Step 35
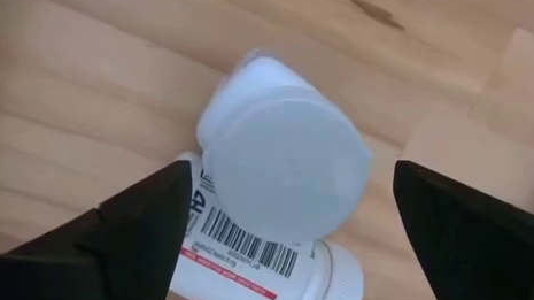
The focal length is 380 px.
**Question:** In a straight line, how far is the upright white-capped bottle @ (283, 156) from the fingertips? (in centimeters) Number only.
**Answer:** 1.4

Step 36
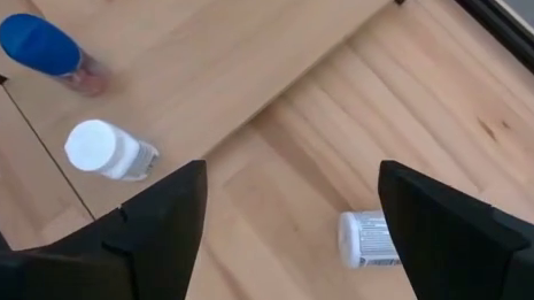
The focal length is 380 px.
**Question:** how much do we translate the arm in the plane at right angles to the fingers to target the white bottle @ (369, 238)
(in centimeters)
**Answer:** right: 8.2, down: 16.2

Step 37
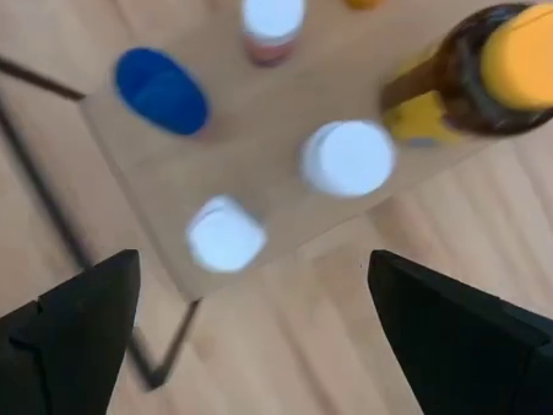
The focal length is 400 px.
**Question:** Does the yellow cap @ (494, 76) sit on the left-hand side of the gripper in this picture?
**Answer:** No

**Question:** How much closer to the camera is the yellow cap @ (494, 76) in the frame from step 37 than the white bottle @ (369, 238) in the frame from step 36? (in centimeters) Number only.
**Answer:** 13.4

